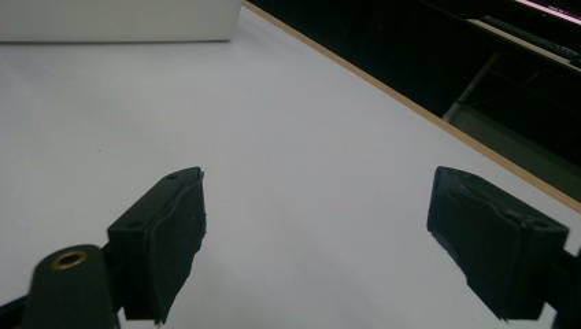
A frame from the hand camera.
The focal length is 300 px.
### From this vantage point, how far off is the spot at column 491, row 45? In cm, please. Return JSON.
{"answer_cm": 94.3}

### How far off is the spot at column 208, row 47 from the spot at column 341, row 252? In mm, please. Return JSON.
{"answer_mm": 308}

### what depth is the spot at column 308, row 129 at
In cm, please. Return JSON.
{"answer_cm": 30.6}

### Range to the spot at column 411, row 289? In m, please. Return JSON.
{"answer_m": 0.195}

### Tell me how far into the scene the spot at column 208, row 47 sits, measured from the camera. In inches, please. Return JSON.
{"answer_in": 14.9}

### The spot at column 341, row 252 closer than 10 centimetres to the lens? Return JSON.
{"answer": false}

